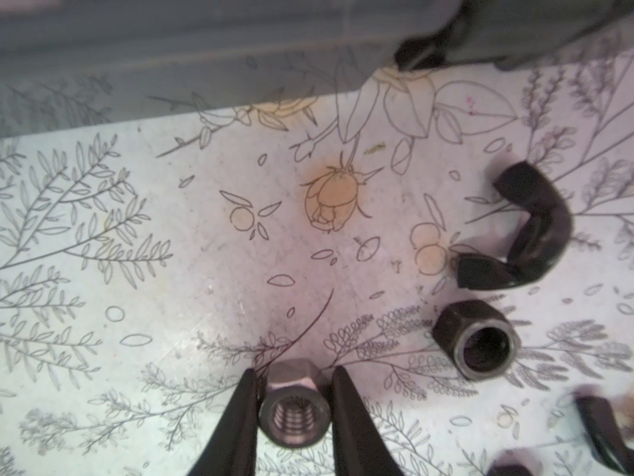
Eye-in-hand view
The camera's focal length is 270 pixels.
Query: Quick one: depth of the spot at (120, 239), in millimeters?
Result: 84
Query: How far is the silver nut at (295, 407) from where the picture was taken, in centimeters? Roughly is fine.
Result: 9
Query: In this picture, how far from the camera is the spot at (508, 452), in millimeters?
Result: 112
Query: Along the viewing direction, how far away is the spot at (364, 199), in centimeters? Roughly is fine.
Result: 9
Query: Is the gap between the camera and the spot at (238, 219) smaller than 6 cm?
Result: no
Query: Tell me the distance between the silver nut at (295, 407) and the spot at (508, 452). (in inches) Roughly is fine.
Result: 3
